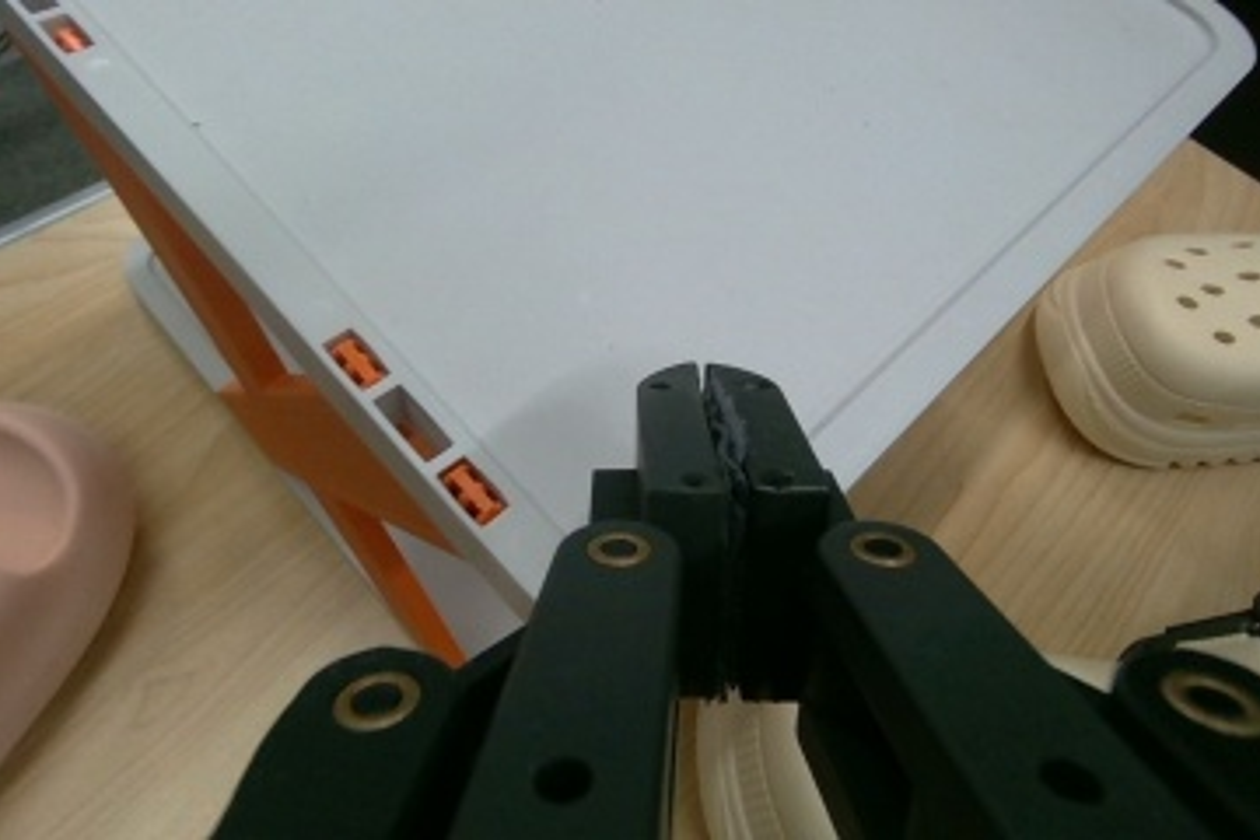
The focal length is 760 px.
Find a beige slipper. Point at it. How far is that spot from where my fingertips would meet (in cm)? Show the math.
Where the fingertips would meet: at (694, 434), depth ≈ 11.2 cm
Beige slipper: at (1202, 327), depth ≈ 30.0 cm
Forward = object depth − fingertip depth = 30.0 − 11.2 = 18.8 cm
Right of the fingertips ≈ 22.0 cm
Down from the fingertips ≈ -3.9 cm
Distance = √(forward² + right² + down²) = √(18.8² + 22.0² + (-3.9)²) = 29.2 cm
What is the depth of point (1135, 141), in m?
0.175
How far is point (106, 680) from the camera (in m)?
0.234
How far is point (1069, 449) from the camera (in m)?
0.341
